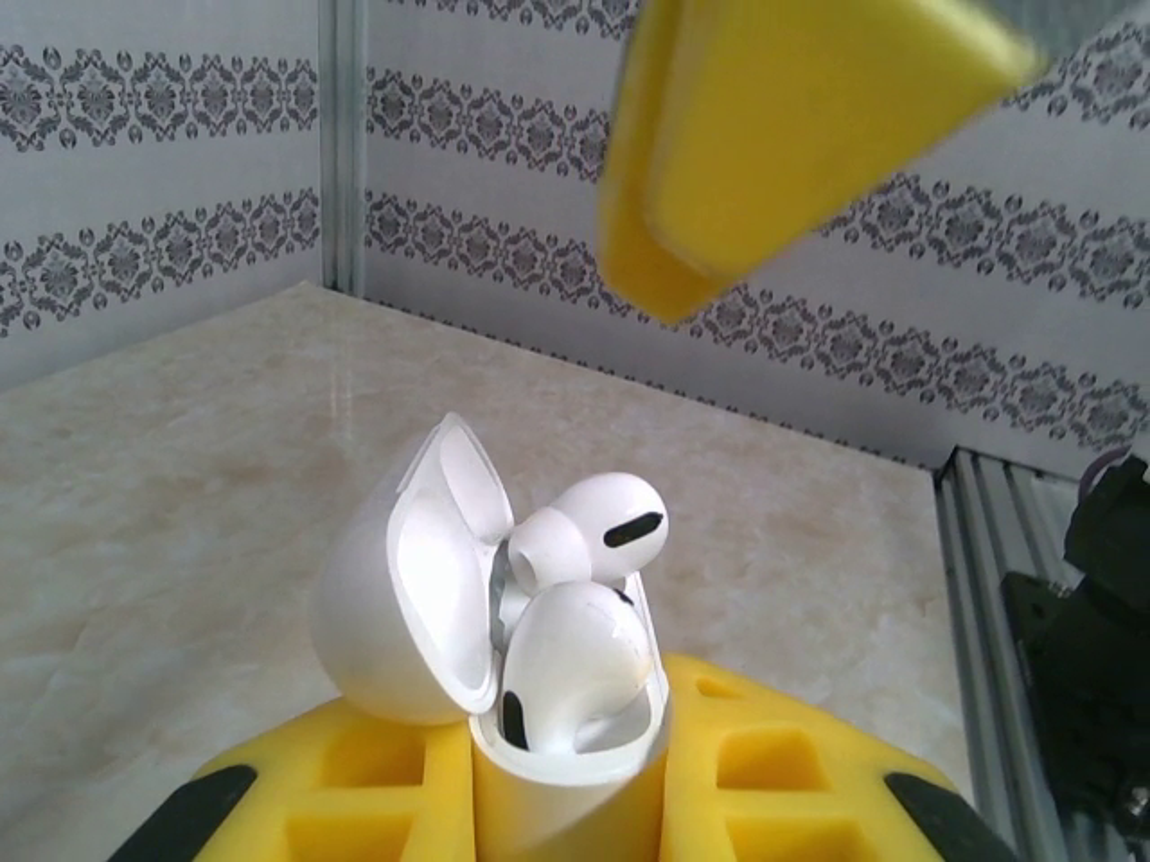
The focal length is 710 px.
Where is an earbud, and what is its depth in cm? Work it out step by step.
Location: (581, 659)
Edge pixels: (507, 648), (638, 692)
Apparent size = sqrt((638 - 507)^2 + (692 - 648)^2) = 138 px
Physical size: about 1.4 cm
Distance = focal length * physical size / apparent size = 710 * 1.4 / 138 = 7.2 cm
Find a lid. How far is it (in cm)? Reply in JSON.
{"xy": [401, 602], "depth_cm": 6.1}
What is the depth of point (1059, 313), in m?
0.62
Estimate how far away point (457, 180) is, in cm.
79.1
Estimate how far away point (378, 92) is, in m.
0.78
